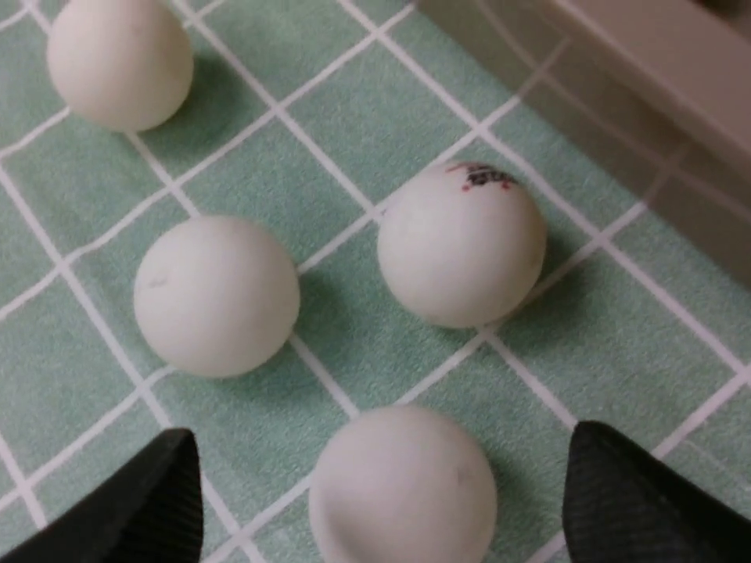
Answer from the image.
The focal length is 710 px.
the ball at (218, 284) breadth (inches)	1.5
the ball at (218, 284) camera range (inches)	6.1
